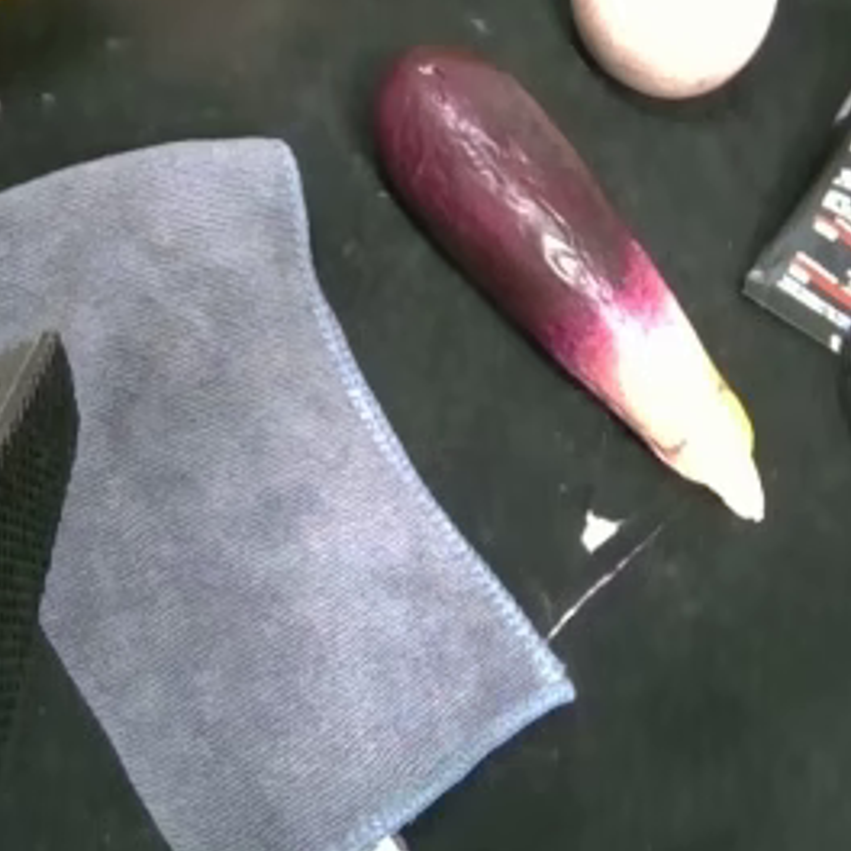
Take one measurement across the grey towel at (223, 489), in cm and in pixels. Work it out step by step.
Real size ≈ 16.6 cm
Edges: (39, 182), (417, 811)
Apparent size = √((417 − 39)² + (811 − 182)²) = 734 px
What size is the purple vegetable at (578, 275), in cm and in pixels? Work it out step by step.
Real size ≈ 16.1 cm
Edges: (394, 69), (756, 476)
Apparent size = √((756 − 394)² + (476 − 69)²) = 545 px
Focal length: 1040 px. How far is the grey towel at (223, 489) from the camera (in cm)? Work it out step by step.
Distance = focal length × real size / apparent size = 1040 × 16.6 / 734 = 23.5 cm
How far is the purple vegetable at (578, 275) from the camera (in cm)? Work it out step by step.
Distance = focal length × real size / apparent size = 1040 × 16.1 / 545 = 30.7 cm
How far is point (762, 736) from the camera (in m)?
0.298
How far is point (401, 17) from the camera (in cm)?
33.3
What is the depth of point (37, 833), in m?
0.225
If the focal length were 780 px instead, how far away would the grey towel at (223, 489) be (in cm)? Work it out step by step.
Distance = focal length × real size / apparent size = 780 × 16.6 / 734 = 17.6 cm
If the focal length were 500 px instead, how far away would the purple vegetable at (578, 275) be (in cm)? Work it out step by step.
Distance = focal length × real size / apparent size = 500 × 16.1 / 545 = 14.8 cm
